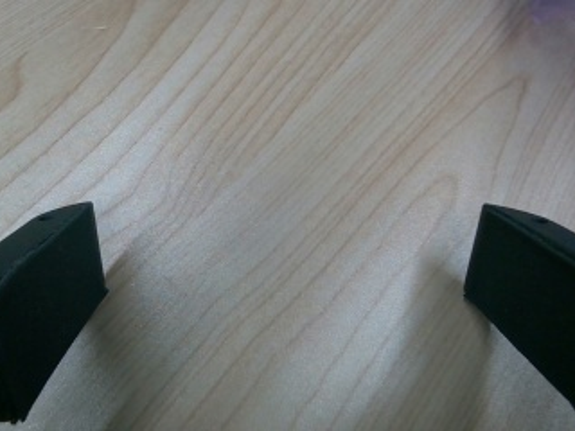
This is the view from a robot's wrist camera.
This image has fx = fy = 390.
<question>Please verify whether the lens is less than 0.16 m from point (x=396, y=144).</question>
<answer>Yep</answer>
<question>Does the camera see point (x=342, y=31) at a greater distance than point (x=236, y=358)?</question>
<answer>Yep</answer>
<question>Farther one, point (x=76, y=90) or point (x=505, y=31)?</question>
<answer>Point (x=505, y=31)</answer>
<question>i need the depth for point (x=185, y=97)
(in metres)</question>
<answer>Roughly 0.120 m</answer>
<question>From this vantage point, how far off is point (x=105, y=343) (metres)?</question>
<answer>Roughly 0.088 m</answer>
